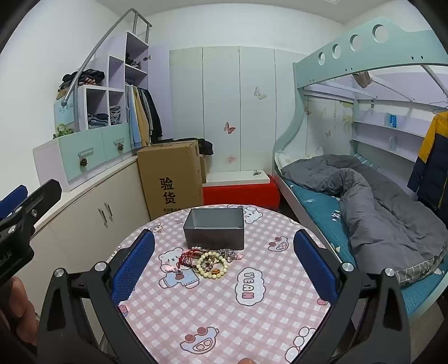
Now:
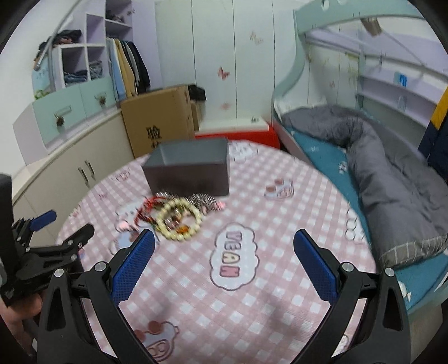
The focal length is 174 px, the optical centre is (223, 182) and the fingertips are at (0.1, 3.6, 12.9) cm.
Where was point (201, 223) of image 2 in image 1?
[227, 267]
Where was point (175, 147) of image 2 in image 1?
[204, 213]
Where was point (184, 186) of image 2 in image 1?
[212, 242]
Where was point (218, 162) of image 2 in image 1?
[238, 228]
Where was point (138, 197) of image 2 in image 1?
[175, 248]
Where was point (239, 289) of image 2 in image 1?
[254, 305]
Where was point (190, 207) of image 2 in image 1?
[219, 257]
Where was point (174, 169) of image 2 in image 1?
[205, 231]
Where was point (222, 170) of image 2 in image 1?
[240, 232]
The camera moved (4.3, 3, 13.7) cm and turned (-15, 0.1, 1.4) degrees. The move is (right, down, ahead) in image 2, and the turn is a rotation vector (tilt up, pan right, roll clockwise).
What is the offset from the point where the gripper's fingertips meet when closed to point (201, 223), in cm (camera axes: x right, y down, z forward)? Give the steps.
In image 1: (227, 267)
Lens distortion: too large to triangulate
Estimated depth ~ 24.6 cm
Right of the camera ~ -3.2 cm
Down from the camera ~ 6.0 cm
From the fingertips = (right, down, depth) - fingertips = (-3.2, 6.0, 24.6) - (0.1, 3.6, 12.9) = (-3.3, 2.4, 11.7) cm
Between the fingers? no
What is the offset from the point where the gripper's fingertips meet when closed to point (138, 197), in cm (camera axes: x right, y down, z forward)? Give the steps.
In image 1: (175, 248)
Lens distortion: too large to triangulate
Estimated depth ~ 30.3 cm
Right of the camera ~ -16.3 cm
Down from the camera ~ 2.9 cm
From the fingertips = (right, down, depth) - fingertips = (-16.3, 2.9, 30.3) - (0.1, 3.6, 12.9) = (-16.4, -0.7, 17.4) cm
Between the fingers? no
